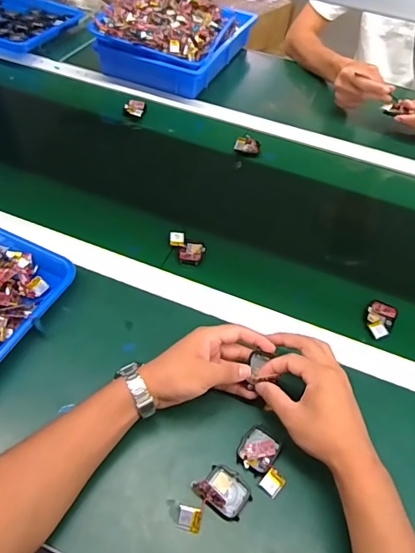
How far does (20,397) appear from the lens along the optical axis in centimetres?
47.9

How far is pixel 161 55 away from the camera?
2.784 feet

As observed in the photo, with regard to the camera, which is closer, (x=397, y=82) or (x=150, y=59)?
(x=150, y=59)

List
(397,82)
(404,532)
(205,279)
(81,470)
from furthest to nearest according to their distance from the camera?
1. (397,82)
2. (205,279)
3. (81,470)
4. (404,532)

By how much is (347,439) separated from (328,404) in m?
0.033

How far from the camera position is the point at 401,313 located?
58.2cm

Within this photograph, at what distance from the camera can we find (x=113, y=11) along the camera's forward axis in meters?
0.901

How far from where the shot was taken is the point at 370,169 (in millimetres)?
784

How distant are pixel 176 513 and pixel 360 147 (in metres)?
0.757

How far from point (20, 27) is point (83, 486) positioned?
0.976m

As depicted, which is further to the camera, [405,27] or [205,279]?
[405,27]

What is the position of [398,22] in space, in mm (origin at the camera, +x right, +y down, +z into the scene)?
(403, -536, 925)

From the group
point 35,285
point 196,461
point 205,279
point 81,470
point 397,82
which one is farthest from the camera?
point 397,82

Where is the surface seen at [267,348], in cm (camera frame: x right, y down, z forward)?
(6.4, 7.8, 47.3)

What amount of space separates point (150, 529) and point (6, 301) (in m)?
0.304

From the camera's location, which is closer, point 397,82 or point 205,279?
point 205,279

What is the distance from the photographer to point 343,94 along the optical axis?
0.839 meters

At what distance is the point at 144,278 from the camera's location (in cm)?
97.3

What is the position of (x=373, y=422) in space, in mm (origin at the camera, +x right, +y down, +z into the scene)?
(188, 165, 496)

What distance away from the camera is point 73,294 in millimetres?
551

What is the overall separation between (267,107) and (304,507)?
780 millimetres

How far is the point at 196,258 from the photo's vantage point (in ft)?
2.027

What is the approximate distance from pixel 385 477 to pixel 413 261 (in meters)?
0.497
